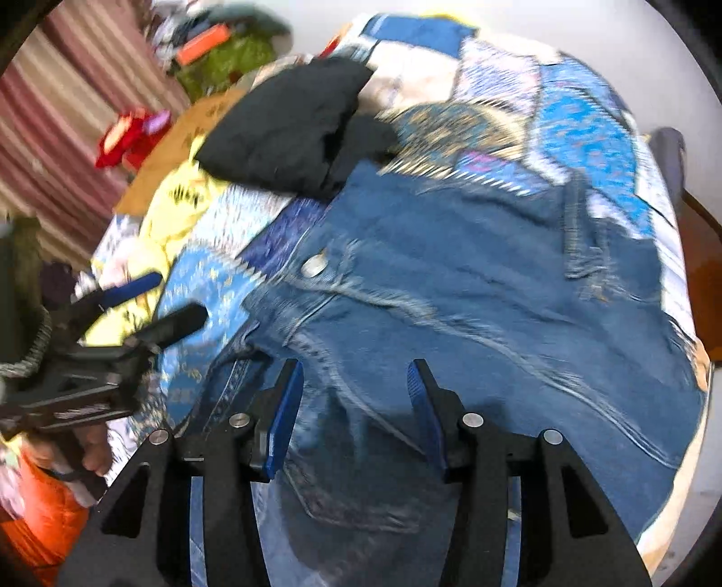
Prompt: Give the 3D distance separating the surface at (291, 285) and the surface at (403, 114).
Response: 322 mm

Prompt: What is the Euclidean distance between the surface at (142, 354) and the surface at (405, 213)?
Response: 221 mm

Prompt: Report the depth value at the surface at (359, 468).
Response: 135 mm

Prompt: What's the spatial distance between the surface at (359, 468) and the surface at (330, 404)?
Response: 43 mm

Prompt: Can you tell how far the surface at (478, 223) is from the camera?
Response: 223 mm

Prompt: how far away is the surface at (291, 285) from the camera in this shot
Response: 220 mm

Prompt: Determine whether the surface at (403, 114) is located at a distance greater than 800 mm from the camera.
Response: No

